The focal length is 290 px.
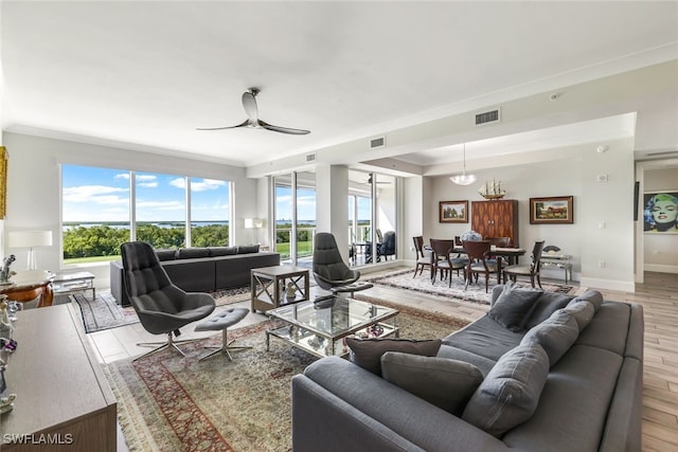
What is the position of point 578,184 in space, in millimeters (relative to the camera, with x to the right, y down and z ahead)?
(4933, -849, 6059)

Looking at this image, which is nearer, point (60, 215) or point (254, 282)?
point (254, 282)

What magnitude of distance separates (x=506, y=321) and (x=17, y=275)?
17.1ft

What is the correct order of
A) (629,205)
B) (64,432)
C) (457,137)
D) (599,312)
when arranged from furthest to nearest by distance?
(629,205) > (457,137) > (599,312) > (64,432)

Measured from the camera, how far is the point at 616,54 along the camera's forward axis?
2711 millimetres

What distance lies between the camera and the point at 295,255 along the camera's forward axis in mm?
7469

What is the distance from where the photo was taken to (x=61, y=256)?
542cm

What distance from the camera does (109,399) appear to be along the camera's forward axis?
113cm

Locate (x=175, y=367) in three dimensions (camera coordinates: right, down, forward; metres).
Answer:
(-1.41, 1.23, 2.55)

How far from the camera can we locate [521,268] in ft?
17.3

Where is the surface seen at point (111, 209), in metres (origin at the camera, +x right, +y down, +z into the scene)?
(-4.67, -0.35, 6.05)

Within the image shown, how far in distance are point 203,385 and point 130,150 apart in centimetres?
575

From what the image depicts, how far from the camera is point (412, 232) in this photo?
8.13 metres

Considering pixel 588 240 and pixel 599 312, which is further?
pixel 588 240

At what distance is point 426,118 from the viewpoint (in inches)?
166

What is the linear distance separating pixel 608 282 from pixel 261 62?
21.4 feet

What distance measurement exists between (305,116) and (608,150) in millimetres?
5382

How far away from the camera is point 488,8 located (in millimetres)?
2152

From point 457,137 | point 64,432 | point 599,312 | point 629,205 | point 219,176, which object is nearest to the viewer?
point 64,432

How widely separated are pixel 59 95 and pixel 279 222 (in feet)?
16.4

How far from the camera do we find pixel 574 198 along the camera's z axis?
6.13 m

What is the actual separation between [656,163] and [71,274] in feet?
35.5

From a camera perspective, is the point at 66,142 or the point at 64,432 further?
the point at 66,142
